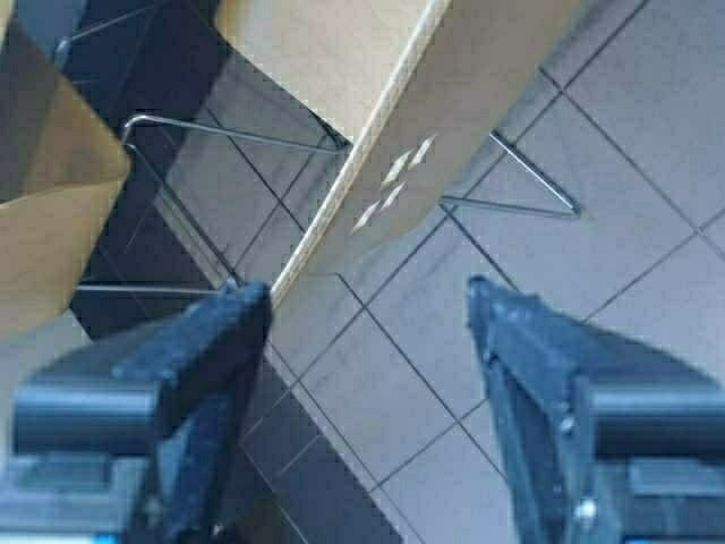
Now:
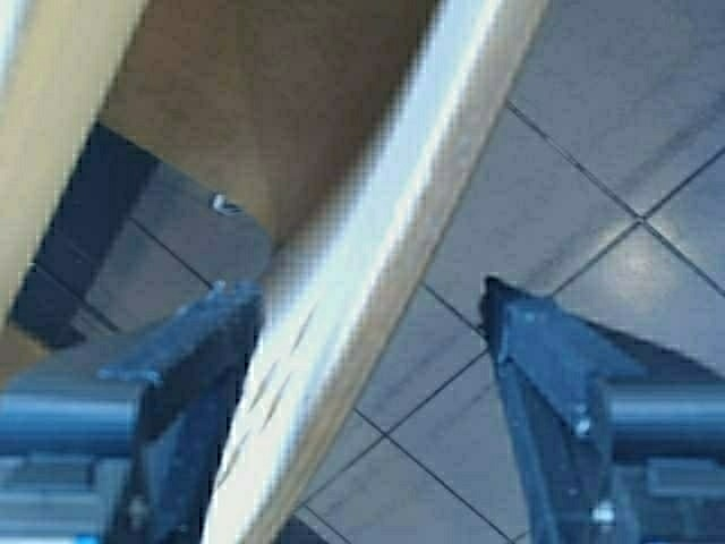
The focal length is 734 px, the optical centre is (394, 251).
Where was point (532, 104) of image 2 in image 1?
[607, 100]
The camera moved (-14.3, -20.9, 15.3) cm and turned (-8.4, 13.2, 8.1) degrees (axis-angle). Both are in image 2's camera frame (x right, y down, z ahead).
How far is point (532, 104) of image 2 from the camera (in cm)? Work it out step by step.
In image 1: (607, 100)
Lens distortion: small
Without the rotation = (607, 100) rotated by (8.4, -13.2, -8.1) degrees = (407, -26)
Shift in y = -26 - 104 = -130 px
Pixels from centre = -26 - 251 = -277 px
Depth = (focal length × move down - pixels from centre × move ahead) / shift = (734 × (-20.9) - (-277) × 15.3) / (-130) = (-15340.6 - (-4238.1)) / (-130) = -11102.5 / (-130) = 85.4 cm
